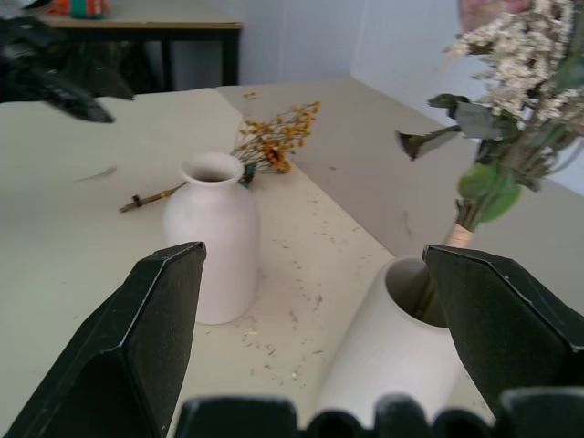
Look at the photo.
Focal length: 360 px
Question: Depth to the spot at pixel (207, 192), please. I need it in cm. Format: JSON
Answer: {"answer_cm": 25.7}

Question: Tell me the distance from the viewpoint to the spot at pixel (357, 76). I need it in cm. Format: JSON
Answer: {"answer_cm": 93.0}

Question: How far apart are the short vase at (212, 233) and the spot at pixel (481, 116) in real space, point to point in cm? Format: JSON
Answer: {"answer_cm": 18.3}

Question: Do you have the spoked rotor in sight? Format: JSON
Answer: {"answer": false}

